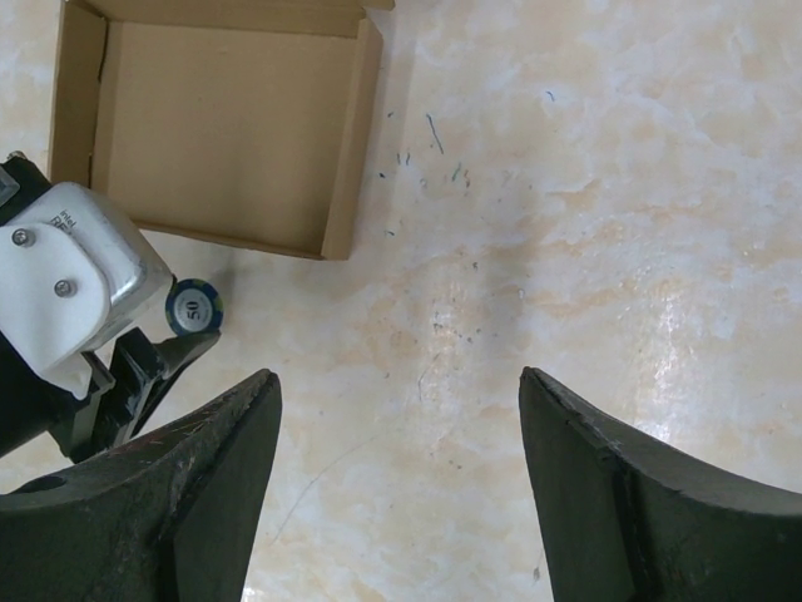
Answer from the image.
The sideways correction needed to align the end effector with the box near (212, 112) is 12.4 centimetres to the left.
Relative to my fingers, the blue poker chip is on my left.
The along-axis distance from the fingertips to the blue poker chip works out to 13.6 centimetres.
